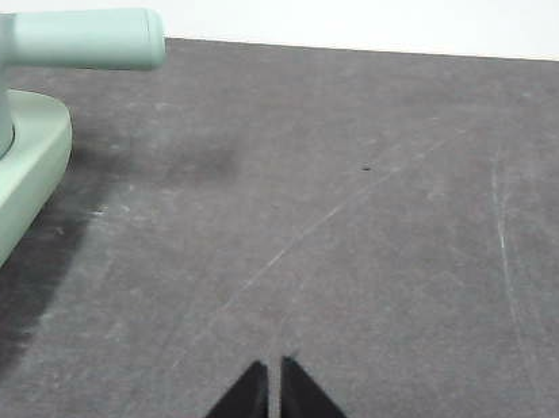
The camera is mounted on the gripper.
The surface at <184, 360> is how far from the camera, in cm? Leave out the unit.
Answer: 27.8
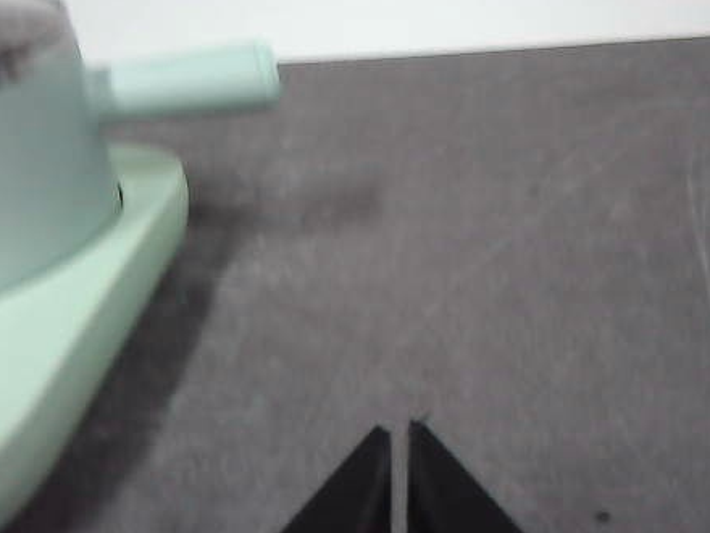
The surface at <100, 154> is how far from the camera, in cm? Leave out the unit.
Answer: 33.4
